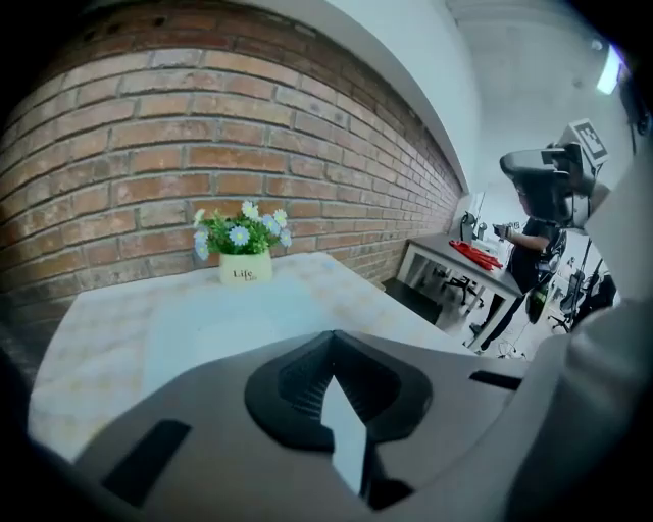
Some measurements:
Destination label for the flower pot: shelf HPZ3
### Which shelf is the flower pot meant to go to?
The flower pot is meant to go to shelf HPZ3.

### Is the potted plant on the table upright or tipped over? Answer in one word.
Upright

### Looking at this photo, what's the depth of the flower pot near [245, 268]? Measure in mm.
306 mm

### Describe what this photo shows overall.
A table with a pale checked cloth stands against a brick wall, with a small pot of blue and white flowers on it. On the right is a bright room with another table holding something red, and a person in dark clothes standing near it. Part of the gripper fills the bottom of the view.

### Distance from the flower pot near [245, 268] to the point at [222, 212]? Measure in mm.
151 mm

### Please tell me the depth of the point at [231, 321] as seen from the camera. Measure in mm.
236 mm

